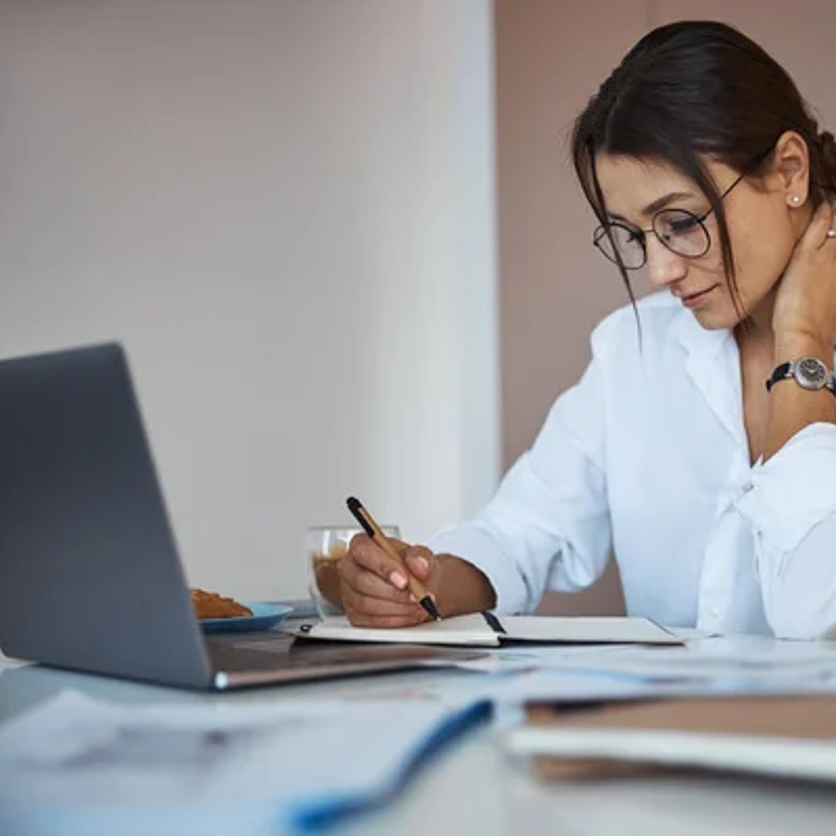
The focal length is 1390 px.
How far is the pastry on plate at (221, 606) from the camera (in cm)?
135.9
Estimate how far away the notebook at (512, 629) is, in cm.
122.7
